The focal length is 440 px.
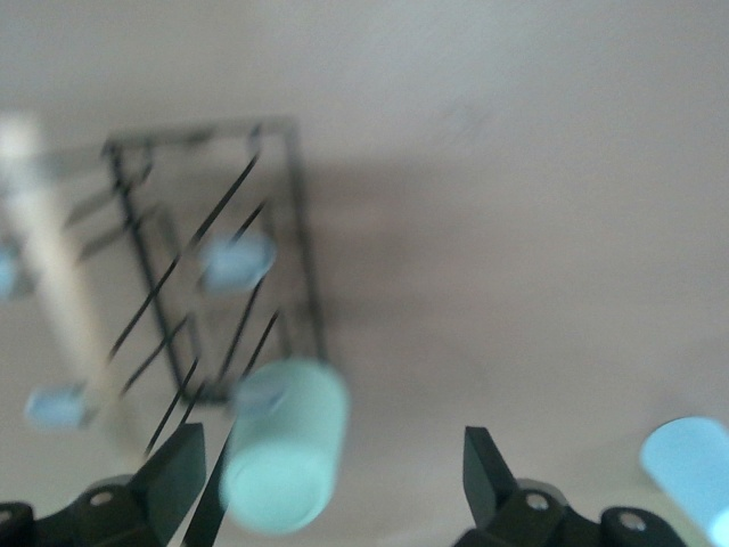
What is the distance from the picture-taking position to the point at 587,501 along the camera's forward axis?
1.426ft

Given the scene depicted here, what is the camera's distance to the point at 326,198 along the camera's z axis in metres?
0.323

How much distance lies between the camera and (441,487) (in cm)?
42.9

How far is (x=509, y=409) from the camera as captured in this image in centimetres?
39.2

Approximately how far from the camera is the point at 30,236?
0.335m

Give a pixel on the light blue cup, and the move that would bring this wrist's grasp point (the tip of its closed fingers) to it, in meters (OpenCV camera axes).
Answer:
(688, 463), offset (0.280, 0.098, 0.202)

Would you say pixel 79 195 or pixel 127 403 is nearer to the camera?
pixel 79 195

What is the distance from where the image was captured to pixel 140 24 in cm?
28.1

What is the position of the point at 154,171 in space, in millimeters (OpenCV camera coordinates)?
(-154, -75, 316)

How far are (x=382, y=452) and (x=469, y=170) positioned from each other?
0.268 metres

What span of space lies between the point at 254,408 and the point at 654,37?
0.336 m

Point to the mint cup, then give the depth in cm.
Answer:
(284,455), 22.2 cm

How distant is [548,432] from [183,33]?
431mm

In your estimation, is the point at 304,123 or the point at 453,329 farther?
the point at 453,329

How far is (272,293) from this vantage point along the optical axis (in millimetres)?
352

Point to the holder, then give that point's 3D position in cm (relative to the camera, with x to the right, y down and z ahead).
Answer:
[303,228], at (-4.8, -3.5, 33.1)

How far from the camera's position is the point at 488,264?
0.341 metres

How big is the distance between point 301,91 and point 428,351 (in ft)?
0.734

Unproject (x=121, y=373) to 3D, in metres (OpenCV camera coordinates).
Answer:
(-0.214, 0.085, 0.380)

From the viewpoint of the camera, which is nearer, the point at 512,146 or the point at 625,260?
the point at 512,146
